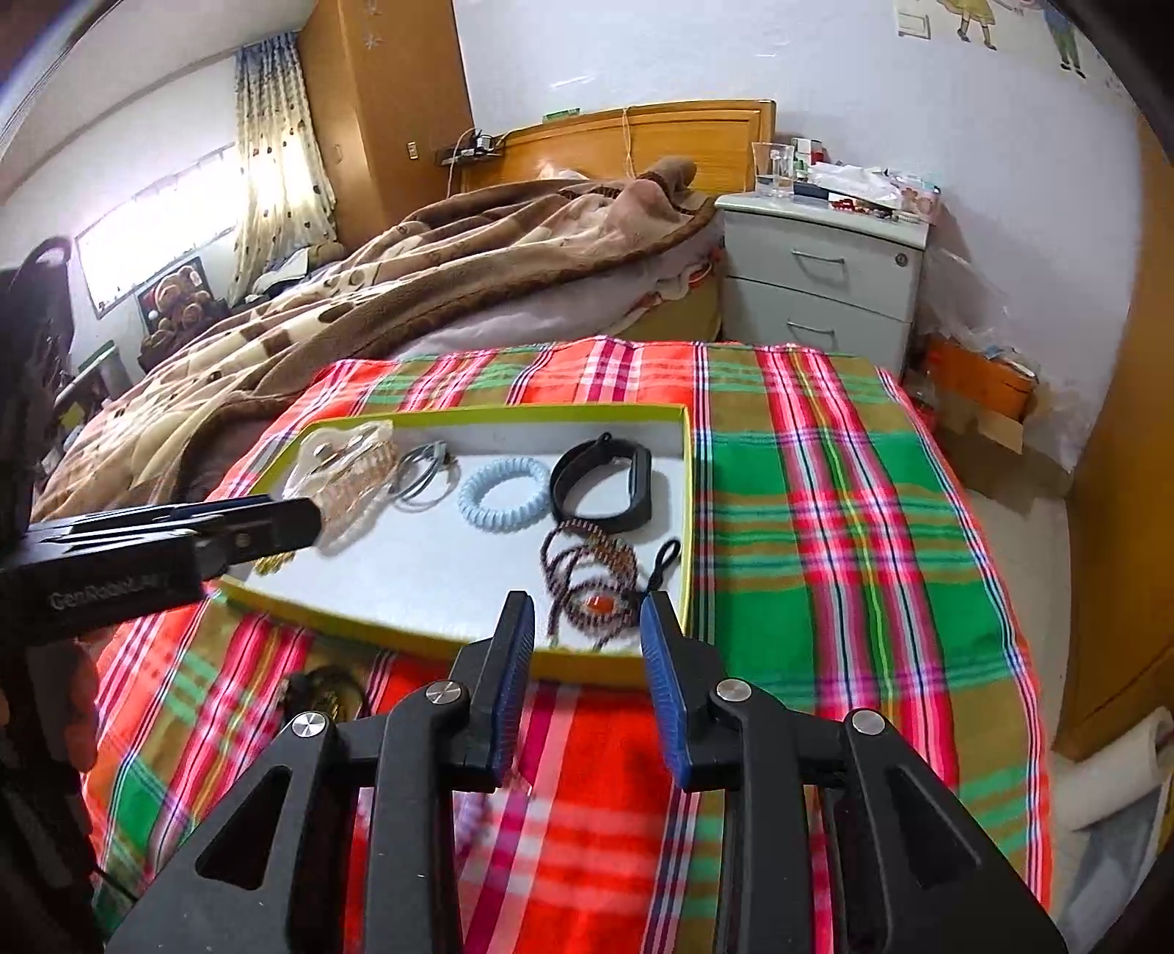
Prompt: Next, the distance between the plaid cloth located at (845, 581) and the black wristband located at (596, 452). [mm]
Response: My estimate is 149 mm.

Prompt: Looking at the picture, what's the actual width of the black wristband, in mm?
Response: About 53 mm.

